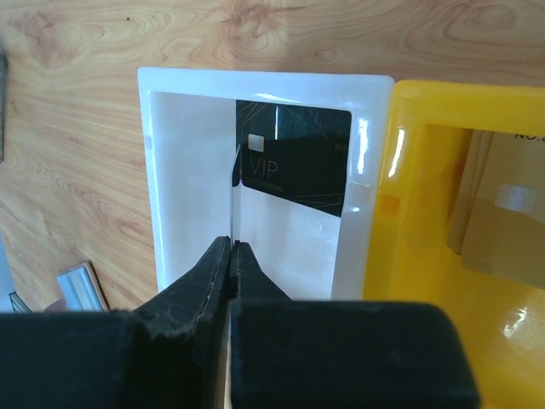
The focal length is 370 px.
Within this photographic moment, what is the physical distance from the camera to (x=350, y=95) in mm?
108

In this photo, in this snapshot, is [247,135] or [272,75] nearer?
[272,75]

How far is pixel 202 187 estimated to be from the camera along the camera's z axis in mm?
205

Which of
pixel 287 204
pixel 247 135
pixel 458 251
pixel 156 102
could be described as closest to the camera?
pixel 458 251

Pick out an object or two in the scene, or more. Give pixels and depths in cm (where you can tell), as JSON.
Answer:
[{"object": "yellow bin", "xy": [379, 239], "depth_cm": 11.5}, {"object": "white bin", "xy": [264, 81], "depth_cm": 12.5}, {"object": "thin card", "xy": [233, 204]}, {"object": "black VIP card", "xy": [298, 162], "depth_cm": 18.6}]

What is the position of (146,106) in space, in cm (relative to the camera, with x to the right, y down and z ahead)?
(-6.0, -4.6, 16.9)

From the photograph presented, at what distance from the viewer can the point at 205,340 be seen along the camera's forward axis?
2.48 inches

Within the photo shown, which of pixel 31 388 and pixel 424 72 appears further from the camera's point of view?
pixel 424 72

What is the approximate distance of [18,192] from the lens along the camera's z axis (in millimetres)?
603

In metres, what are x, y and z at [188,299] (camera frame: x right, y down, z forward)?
(-0.020, 0.022, 0.085)

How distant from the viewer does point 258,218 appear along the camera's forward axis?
0.253 metres

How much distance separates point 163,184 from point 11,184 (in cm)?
59.3

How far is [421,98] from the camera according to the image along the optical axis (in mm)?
96

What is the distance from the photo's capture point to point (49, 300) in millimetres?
659

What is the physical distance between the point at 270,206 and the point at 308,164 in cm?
6.7

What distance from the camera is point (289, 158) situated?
0.619 ft

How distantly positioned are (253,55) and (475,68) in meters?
0.121

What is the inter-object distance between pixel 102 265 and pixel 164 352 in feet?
1.509
